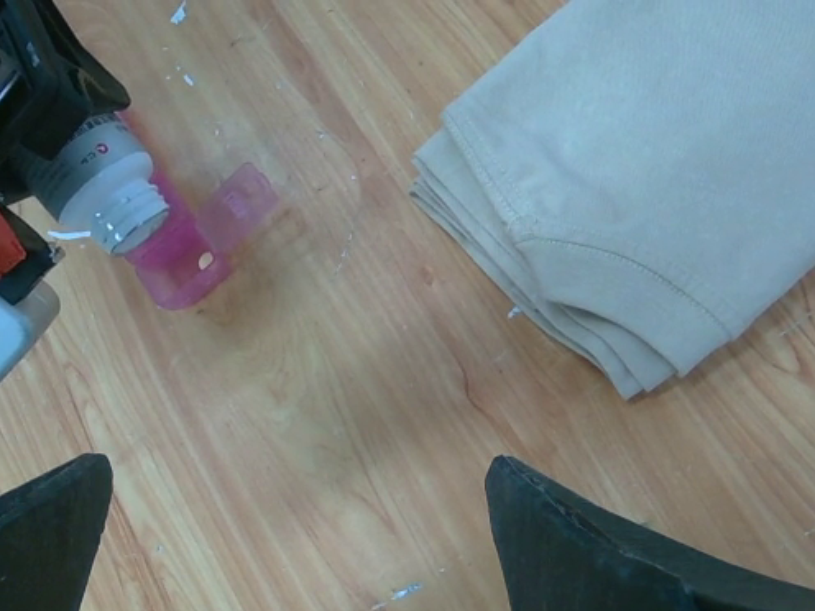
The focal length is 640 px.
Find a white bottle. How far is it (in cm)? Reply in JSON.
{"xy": [96, 188], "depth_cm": 26.8}
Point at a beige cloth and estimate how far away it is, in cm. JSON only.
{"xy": [644, 173], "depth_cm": 25.0}
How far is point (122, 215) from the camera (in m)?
0.274
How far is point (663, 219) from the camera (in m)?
0.246
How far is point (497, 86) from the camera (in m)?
0.273
